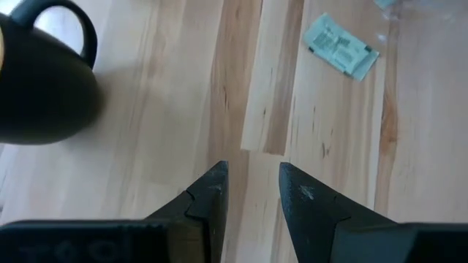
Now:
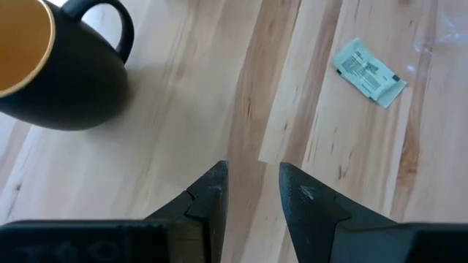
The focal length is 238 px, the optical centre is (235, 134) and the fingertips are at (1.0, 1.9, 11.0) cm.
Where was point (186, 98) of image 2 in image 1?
[161, 96]
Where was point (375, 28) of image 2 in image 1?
[342, 1]
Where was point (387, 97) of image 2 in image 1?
[362, 69]
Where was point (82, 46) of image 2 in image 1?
[39, 55]
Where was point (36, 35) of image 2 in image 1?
out of view
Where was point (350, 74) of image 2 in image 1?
[323, 50]
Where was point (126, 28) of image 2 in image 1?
[87, 32]
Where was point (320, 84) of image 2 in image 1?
[294, 64]
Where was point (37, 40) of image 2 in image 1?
out of view
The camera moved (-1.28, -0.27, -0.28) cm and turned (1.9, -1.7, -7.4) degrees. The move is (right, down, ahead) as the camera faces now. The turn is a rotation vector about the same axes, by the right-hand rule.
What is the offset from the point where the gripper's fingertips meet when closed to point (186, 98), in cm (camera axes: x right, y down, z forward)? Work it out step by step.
In image 1: (161, 96)
Lens distortion: small
Corrected for the turn = (161, 96) rotated by (-1.9, 1.7, 7.4) degrees = (174, 96)
Disparity in x = 174 - 186 = -12 px
Pixels from centre = 174 - 235 = -61 px
Depth = (focal length * move right - pixels from centre * move ahead) / disparity = (238 * (-1.28) - (-61) * (-0.28)) / (-12) = (-304.64 - 17.08) / (-12) = -321.72 / (-12) = 26.8 cm
Right of the camera = (x - centre x) * depth / focal length = (186 - 235) * 26.8 / 238 = -5.5 cm
Down from the camera = (y - centre y) * depth / focal length = (98 - 134) * 26.8 / 238 = -4.1 cm
Offset = (right, down, depth) - fingertips = (-5.5, -4.1, 26.8) - (1.0, 1.9, 11.0) = (-6.5, -6.0, 15.8) cm
Between the fingers? no
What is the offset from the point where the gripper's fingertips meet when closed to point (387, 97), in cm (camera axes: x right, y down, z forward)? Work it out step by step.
In image 1: (362, 69)
Lens distortion: small, but the point shifts too little to triangulate reliably
Depth: about 23.5 cm
Right of the camera: about 15.2 cm
Down from the camera: about -3.7 cm
Offset = (right, down, depth) - fingertips = (15.2, -3.7, 23.5) - (1.0, 1.9, 11.0) = (14.2, -5.6, 12.5) cm
Between the fingers? no
